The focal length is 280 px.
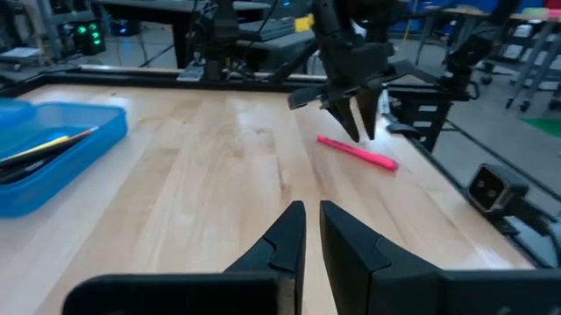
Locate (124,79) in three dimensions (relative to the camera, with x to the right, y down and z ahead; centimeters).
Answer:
(-36.2, -18.5, 64.1)

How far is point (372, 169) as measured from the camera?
16.04 inches

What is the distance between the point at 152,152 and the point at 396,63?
36.2cm

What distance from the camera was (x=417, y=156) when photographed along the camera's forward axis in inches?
17.82

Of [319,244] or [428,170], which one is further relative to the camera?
[428,170]

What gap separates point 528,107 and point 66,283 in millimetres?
4259

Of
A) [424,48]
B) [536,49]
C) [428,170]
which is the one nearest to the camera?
[428,170]

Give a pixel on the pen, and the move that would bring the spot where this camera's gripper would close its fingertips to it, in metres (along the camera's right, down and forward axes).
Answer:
(358, 150), offset (0.106, -0.033, 0.324)

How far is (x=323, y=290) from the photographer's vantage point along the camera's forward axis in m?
0.234

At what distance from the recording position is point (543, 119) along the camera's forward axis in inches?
117.51

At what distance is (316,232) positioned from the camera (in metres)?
0.291

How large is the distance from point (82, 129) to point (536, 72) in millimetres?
4343

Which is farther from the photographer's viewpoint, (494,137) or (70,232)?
(494,137)

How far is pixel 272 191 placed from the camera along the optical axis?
13.57 inches

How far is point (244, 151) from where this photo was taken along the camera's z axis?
0.423 metres

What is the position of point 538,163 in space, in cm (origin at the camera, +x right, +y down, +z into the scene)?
(193.3, 2.1, 212.0)

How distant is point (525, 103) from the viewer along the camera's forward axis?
320.5cm
